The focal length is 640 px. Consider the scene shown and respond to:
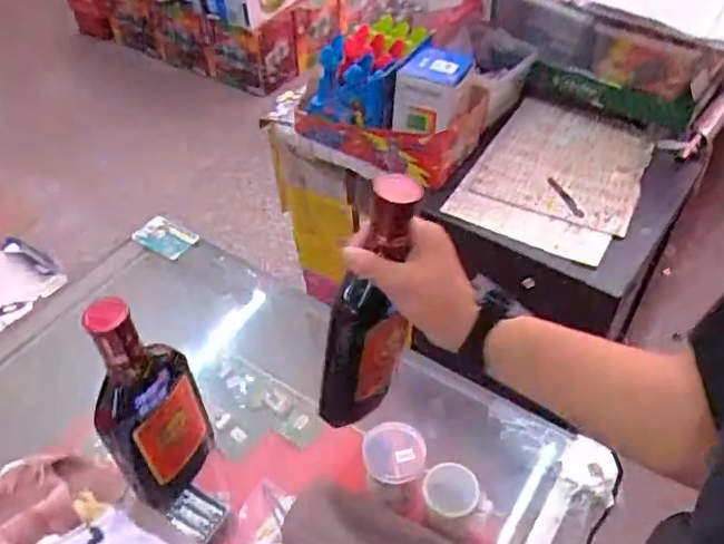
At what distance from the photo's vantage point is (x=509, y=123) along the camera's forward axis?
1318mm

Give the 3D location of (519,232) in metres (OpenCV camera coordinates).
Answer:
(0.278, -0.070, 1.136)

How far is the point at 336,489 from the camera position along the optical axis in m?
0.871

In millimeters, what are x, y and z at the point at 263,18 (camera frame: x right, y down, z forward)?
(-325, -837, 2127)

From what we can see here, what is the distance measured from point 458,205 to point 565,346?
680 mm

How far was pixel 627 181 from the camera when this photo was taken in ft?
4.002

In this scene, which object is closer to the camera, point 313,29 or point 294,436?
point 294,436

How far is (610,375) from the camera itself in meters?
0.516

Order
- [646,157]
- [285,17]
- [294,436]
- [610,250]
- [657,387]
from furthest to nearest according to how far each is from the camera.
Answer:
[285,17] → [646,157] → [610,250] → [294,436] → [657,387]

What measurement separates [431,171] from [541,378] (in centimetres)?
71.7

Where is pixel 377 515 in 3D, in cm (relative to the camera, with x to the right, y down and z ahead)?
(2.0, 32.6, 86.3)

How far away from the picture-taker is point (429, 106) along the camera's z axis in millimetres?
1120

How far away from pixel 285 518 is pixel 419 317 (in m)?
0.459

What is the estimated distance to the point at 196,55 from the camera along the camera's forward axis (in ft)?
6.967

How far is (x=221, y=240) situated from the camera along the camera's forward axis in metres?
2.017

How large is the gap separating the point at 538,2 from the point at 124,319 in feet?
3.775

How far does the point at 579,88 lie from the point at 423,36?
0.387m

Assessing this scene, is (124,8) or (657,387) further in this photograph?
(124,8)

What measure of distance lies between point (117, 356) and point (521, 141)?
98.9 cm

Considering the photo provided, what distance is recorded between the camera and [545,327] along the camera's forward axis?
50.4 cm

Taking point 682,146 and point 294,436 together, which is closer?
point 294,436

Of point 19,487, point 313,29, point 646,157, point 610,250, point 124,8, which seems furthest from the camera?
point 313,29

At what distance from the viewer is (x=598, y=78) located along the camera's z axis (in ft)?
4.441
